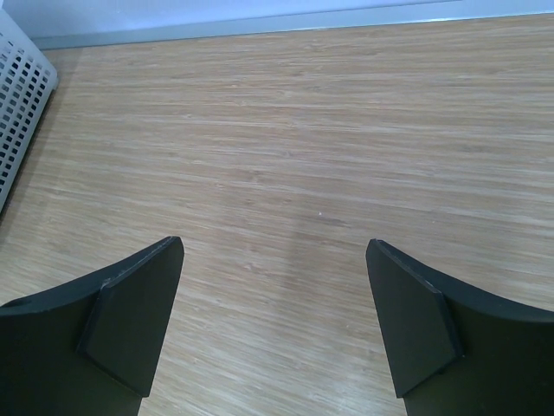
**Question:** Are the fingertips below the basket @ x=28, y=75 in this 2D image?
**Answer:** Yes.

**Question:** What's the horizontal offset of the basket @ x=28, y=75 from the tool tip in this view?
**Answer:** 31.1 centimeters to the left.

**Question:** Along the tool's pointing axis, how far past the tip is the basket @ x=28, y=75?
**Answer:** ~31.1 centimeters.

